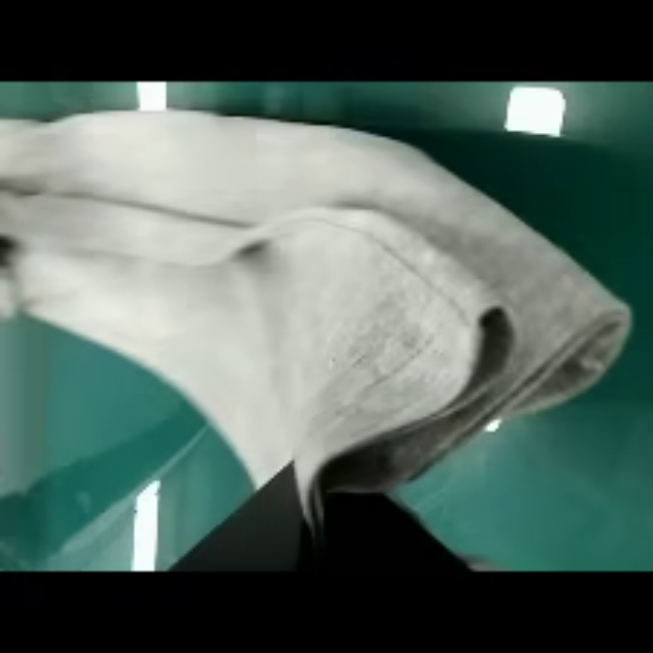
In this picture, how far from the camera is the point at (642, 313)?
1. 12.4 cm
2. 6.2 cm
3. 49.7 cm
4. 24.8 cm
4
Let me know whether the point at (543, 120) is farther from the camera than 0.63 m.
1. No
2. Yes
1
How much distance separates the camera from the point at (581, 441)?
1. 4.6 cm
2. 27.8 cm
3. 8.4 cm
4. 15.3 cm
2
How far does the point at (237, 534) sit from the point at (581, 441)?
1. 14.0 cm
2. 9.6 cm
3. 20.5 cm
3
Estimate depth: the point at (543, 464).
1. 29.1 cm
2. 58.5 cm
1
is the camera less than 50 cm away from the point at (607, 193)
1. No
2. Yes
2
